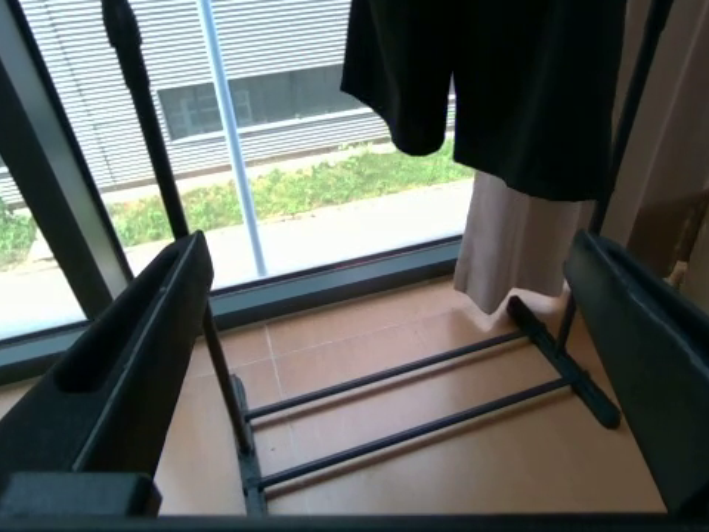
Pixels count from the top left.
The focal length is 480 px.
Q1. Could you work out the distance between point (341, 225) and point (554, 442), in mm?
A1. About 812 mm.

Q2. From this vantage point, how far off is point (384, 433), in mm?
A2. About 921 mm.

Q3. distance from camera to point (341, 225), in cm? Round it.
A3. About 144 cm.

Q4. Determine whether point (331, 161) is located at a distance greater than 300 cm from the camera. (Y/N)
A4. N.

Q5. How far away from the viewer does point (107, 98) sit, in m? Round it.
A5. About 1.14 m.

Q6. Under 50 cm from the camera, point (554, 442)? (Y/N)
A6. N.

